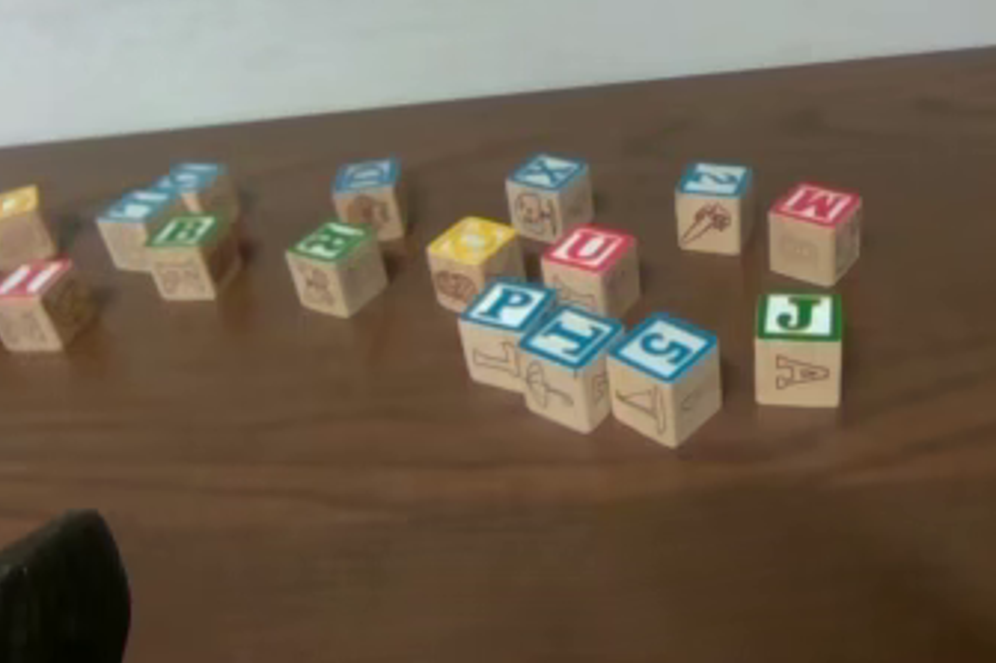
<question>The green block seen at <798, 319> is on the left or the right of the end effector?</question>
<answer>Right.</answer>
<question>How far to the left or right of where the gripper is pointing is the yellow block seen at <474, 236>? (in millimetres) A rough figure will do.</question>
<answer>51 millimeters to the left.</answer>
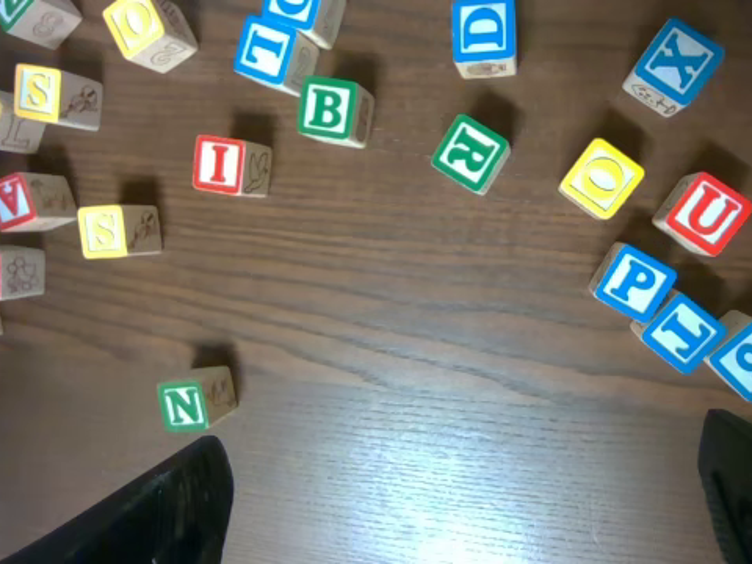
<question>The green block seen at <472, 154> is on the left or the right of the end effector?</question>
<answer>Right.</answer>
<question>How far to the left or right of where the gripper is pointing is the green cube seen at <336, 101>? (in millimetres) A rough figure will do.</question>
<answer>59 millimeters to the left.</answer>
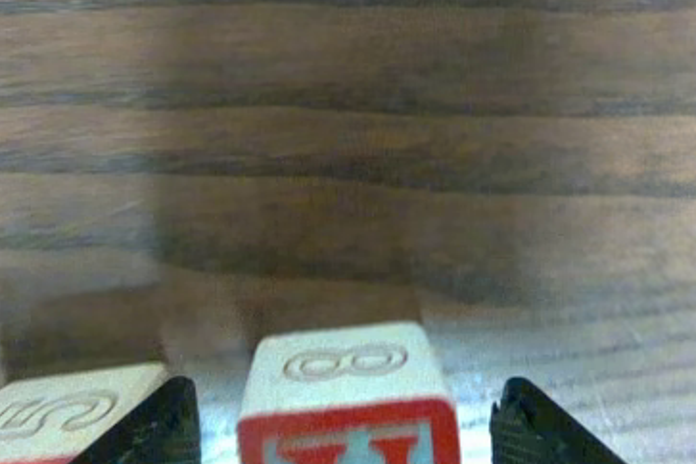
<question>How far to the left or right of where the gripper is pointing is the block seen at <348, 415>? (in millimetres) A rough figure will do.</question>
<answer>2 millimeters to the right.</answer>
